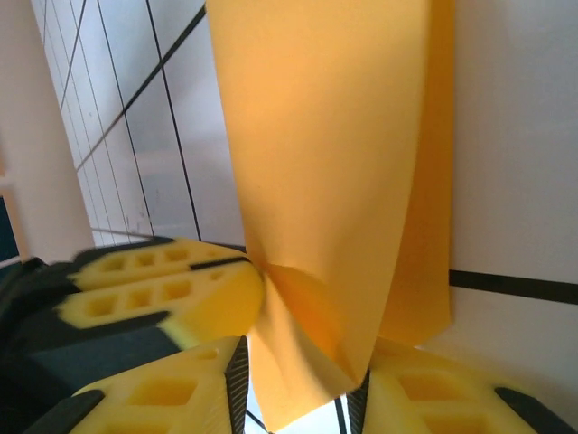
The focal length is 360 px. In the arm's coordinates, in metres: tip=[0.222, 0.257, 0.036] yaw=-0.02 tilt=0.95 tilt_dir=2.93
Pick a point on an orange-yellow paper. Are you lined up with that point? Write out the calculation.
Orange-yellow paper: pixel (336, 95)
Going straight down, the gripper lands at: (323, 339)
Gap right in the image ≈ -0.006 m, ignoring height (the point only appears right of the landing spot because of the viewpoint)
Gap up in the image ≈ 0.063 m
Image right, in the arm's axes = (cos(yaw), sin(yaw)) = (cos(-0.02), sin(-0.02)) = (1.000, -0.020)
Image up, in the arm's axes = (-sin(yaw), cos(yaw)) = (0.020, 1.000)
Move = gap right · image right + gap up · image up = -0.006 · (1.000, -0.020) + 0.063 · (0.020, 1.000) = (-0.005, 0.063) m
New position = tip + move = (0.222, 0.257) + (-0.005, 0.063) = (0.217, 0.320) m
Length of the move = √((-0.005)² + 0.063²) = 0.063 m
Lined up (within 0.02 m)? 0.063 ≥ 0.02, so no
